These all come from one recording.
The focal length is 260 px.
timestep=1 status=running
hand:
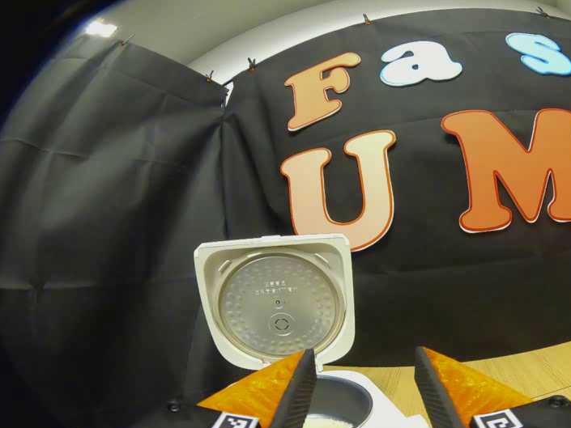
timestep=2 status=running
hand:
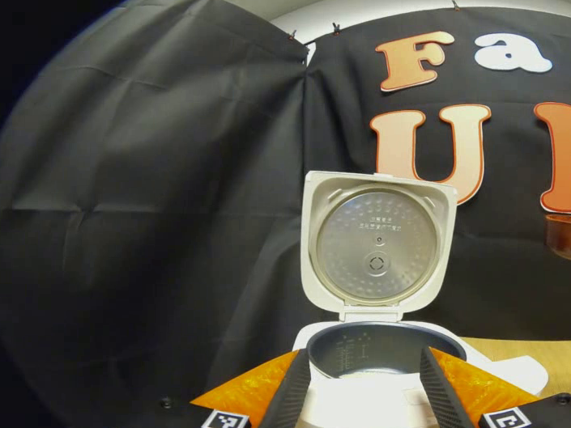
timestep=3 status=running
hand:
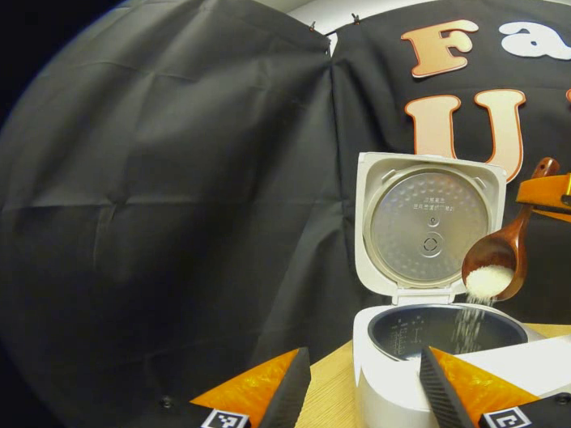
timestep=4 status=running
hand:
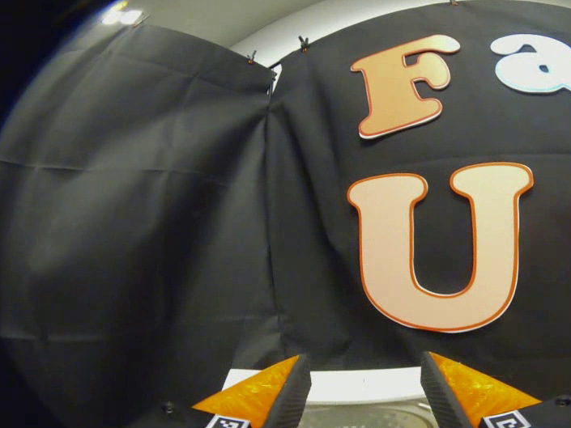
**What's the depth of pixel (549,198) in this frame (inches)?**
8.7

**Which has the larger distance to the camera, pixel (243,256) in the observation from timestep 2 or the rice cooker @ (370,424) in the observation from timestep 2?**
pixel (243,256) in the observation from timestep 2

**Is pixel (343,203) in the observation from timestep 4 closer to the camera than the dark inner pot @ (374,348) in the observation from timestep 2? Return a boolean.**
false

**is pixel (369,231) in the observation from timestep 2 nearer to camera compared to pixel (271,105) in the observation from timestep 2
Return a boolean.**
true

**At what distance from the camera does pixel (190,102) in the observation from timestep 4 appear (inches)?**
25.8

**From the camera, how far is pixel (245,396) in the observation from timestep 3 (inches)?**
3.3

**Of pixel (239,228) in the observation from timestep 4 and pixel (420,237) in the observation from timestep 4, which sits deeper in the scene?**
pixel (239,228) in the observation from timestep 4

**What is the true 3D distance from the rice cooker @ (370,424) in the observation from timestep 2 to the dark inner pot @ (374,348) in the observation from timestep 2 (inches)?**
11.6

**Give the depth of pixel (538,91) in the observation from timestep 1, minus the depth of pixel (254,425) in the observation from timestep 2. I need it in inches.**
10.5

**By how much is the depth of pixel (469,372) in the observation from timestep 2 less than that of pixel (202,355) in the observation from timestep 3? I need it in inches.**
17.8

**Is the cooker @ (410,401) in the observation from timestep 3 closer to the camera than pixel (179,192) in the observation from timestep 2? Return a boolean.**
true

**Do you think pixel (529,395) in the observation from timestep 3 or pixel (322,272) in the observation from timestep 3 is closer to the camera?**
pixel (529,395) in the observation from timestep 3

